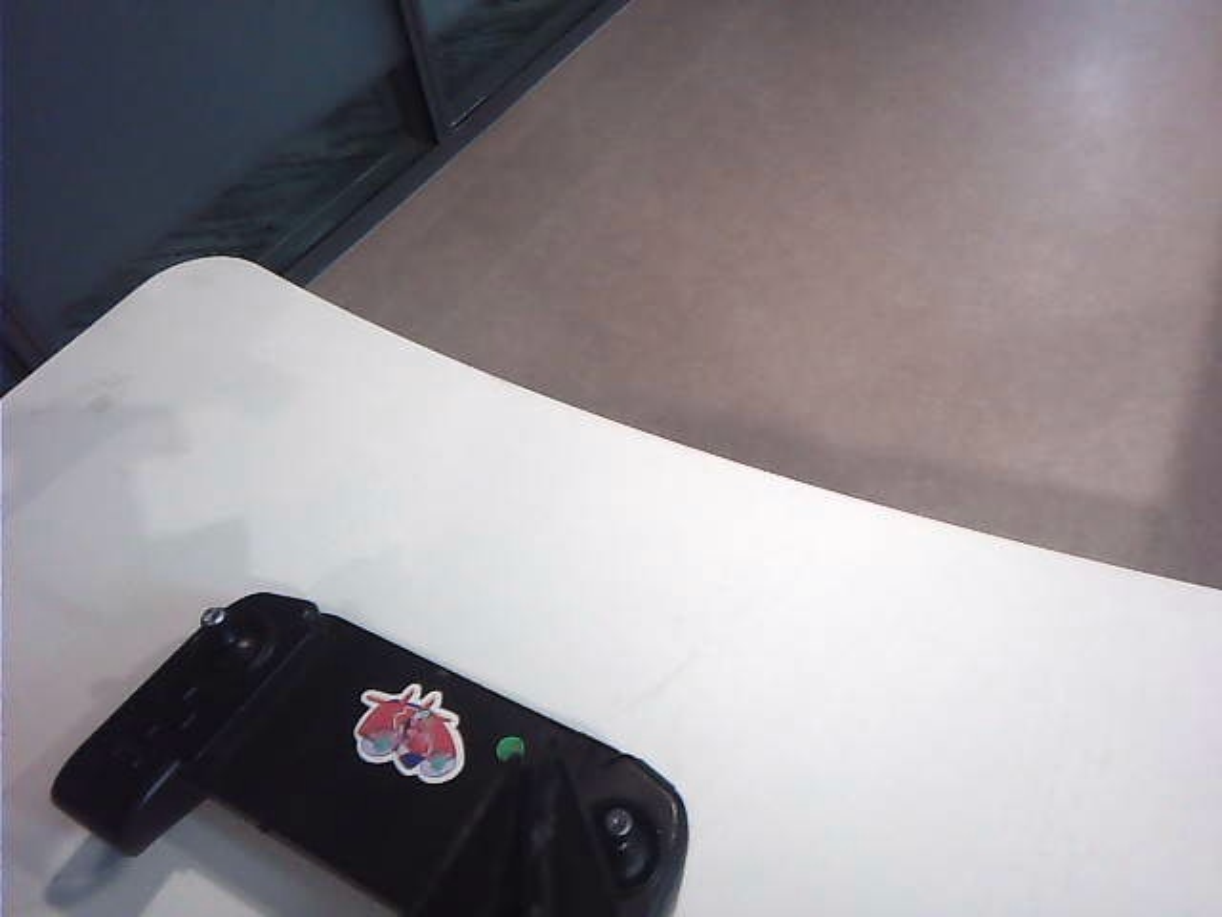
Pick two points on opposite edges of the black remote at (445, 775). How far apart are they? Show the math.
Physical span ≈ 21.9 cm
Edges: (115, 713), (685, 821)
Span in the image = √((685 − 115)² + (821 − 713)²) = 580 px
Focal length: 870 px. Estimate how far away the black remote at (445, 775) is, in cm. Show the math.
Depth = focal length × physical span ÷ span in the image = 870 × 21.9 ÷ 580 = 32.9 cm
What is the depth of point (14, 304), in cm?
131.1
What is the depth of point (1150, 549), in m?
1.232
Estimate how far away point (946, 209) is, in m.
1.755
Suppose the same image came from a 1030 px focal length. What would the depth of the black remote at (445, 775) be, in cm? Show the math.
Depth = focal length × physical span ÷ span in the image = 1030 × 21.9 ÷ 580 = 38.9 cm
